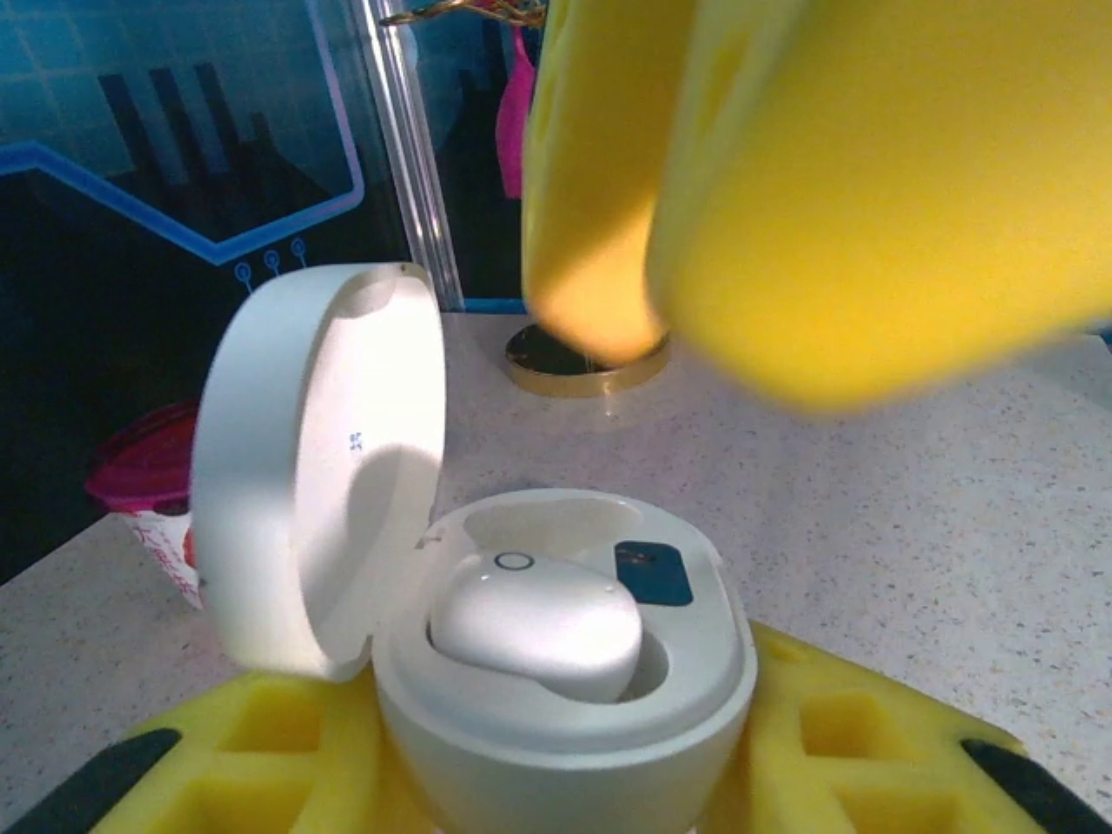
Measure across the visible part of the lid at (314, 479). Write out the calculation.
Real span: about 3.8 cm
Edge pixels: (289, 671), (342, 266)
Apparent span = sqrt((342 - 289)^2 + (671 - 266)^2) = 408 px
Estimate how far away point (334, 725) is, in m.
0.061
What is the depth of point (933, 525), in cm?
38.8
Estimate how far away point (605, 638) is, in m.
0.063
